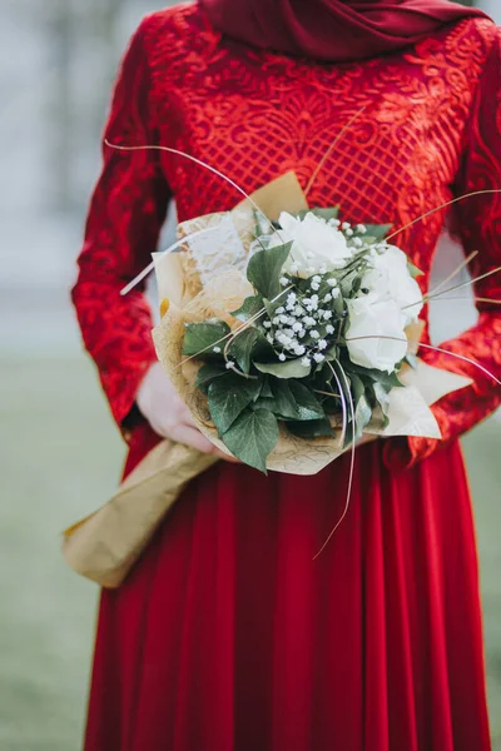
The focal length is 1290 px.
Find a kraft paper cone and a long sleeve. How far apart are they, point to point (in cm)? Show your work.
Kraft paper cone: pixel (132, 515), depth ≈ 142.2 cm
Long sleeve: pixel (122, 239), depth ≈ 149.5 cm
Offset across the image ≈ 31.3 cm
Depth offset = 149.5 - 142.2 = 7.3 cm
Total distance = √(offset across the image² + depth offset²) = √(31.3² + 7.3²) = 32.1 cm
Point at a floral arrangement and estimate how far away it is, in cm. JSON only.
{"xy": [308, 336], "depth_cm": 122.9}
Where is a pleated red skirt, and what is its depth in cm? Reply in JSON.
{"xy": [299, 616], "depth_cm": 136.0}
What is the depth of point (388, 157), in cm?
138.6
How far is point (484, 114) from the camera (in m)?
1.411
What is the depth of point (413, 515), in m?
1.411
